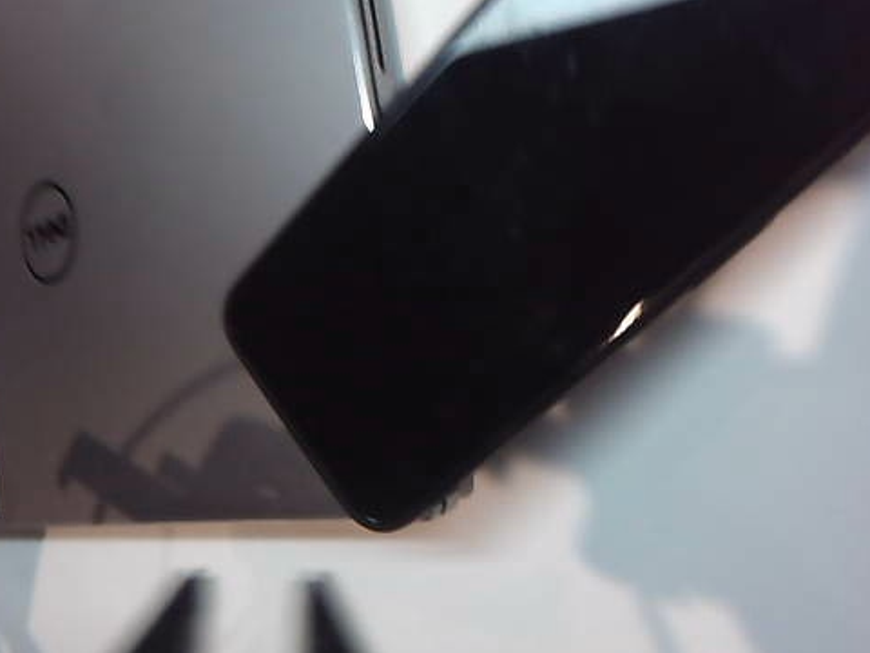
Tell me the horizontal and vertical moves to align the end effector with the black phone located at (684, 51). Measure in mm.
79 right / 33 up

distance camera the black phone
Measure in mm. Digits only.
171

